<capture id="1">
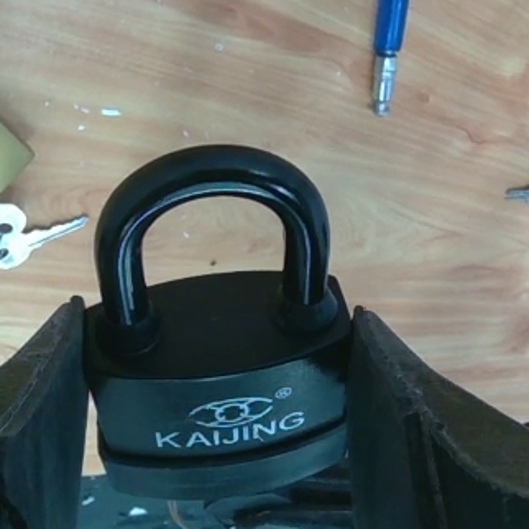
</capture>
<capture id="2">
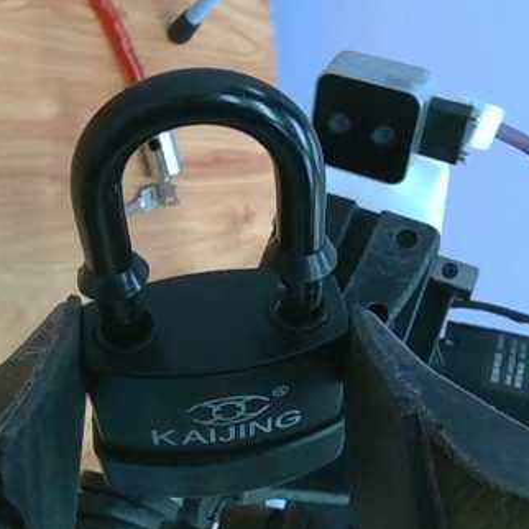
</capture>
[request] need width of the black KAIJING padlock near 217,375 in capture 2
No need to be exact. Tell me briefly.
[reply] 0.05 metres or so.
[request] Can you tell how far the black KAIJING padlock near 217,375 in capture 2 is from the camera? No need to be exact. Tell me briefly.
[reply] Roughly 0.12 metres from the viewpoint.
